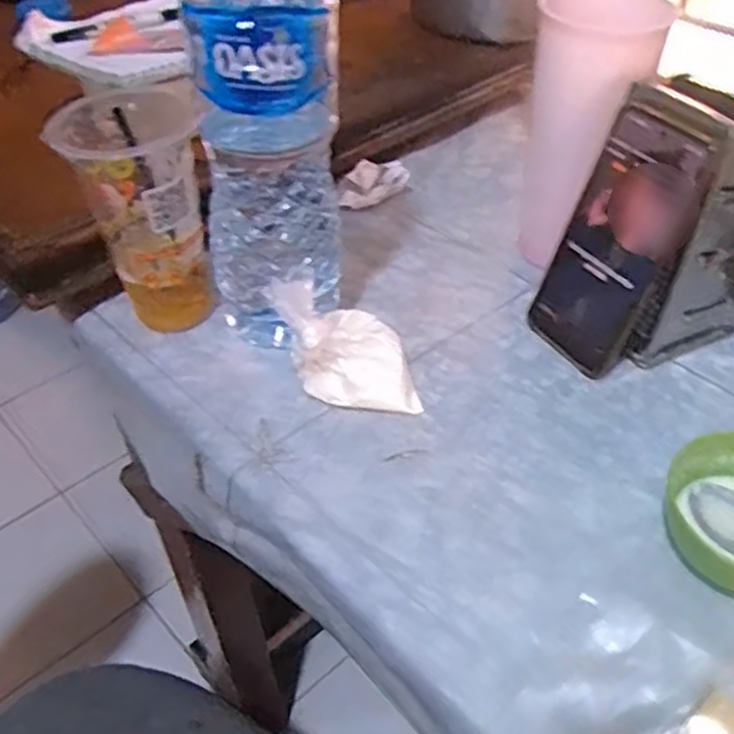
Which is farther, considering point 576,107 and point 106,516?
point 106,516

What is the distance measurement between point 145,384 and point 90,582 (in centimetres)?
87.8

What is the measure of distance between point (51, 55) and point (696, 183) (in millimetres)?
490

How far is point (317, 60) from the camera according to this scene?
43.0 centimetres

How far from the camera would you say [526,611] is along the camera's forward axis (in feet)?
1.325

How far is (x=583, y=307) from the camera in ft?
1.749

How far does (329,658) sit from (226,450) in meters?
0.794

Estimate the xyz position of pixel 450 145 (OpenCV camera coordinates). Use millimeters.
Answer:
(84, -223, 781)

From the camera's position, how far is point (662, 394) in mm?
524

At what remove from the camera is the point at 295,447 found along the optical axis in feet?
1.617

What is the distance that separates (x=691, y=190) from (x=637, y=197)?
37 millimetres

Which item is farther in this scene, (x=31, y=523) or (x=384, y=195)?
(x=31, y=523)

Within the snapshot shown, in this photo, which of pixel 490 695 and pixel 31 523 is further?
pixel 31 523

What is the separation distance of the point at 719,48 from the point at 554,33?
299mm

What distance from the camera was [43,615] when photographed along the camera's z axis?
124.3cm

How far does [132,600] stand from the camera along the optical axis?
1275mm

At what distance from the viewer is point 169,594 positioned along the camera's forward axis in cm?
127.7

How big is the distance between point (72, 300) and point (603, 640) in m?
0.444

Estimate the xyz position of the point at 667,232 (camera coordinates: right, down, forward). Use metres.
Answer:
(0.185, -0.083, 0.479)

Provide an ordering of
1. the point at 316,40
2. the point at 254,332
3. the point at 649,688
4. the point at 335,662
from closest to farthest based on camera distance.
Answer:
the point at 649,688 → the point at 316,40 → the point at 254,332 → the point at 335,662

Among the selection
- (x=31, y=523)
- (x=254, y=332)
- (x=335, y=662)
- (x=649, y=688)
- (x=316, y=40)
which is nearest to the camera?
(x=649, y=688)

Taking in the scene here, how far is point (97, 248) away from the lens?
0.565m

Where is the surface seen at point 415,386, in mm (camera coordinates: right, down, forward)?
(34, 13, 529)
